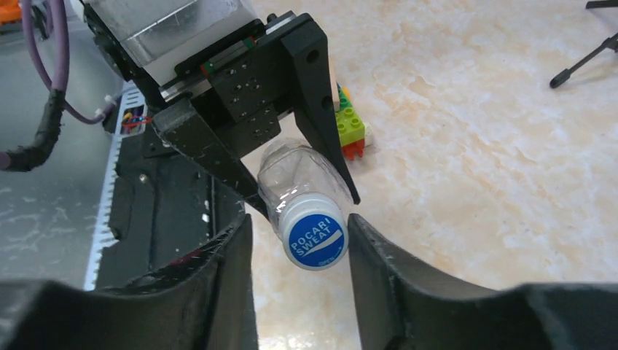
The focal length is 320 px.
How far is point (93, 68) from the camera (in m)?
0.508
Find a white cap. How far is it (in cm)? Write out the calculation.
Pixel: (312, 222)
Edge pixels: (282, 239), (344, 223)
Size in pixels = sqrt((344 - 282)^2 + (239 - 223)^2) = 64 px
Real size ≈ 2.8 cm
Depth = focal length * real size / size in pixels = 320 * 2.8 / 64 = 14.0 cm
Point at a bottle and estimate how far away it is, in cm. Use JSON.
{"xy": [305, 195], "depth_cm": 15.7}
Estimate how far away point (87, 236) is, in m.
0.340
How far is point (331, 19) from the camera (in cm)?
51.2
